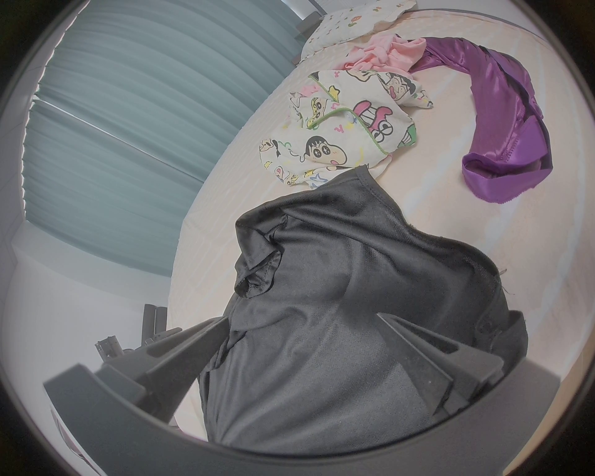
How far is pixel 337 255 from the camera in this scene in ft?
0.55

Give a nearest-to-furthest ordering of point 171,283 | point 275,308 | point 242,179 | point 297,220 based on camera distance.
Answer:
point 275,308, point 297,220, point 242,179, point 171,283

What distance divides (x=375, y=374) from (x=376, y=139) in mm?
214

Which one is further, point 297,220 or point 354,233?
point 297,220

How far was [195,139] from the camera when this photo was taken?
1100mm

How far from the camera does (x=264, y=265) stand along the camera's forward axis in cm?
22.6

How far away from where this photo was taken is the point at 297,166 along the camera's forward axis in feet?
0.71

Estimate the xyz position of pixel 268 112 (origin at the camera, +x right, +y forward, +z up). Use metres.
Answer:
(-0.126, 0.604, 0.565)

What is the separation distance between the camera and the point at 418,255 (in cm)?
11.2

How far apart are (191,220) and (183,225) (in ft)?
1.09

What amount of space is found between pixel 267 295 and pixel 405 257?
17.1 centimetres

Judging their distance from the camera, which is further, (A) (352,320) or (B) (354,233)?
(B) (354,233)

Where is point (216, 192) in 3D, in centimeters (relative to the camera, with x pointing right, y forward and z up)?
(-34.9, 64.2, 20.0)

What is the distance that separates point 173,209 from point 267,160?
1673 mm

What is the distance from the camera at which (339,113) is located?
0.444 ft

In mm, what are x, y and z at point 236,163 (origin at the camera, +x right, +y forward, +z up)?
(-247, 596, 304)

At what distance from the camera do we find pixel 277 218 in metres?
0.24

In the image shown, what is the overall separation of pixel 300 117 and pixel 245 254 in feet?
0.73

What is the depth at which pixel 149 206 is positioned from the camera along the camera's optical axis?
128.6 centimetres

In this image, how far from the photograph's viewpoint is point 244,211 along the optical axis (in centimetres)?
36.8

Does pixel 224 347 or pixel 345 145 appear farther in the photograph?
pixel 224 347

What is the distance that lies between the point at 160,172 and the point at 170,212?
454mm

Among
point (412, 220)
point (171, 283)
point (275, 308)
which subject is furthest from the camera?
point (171, 283)
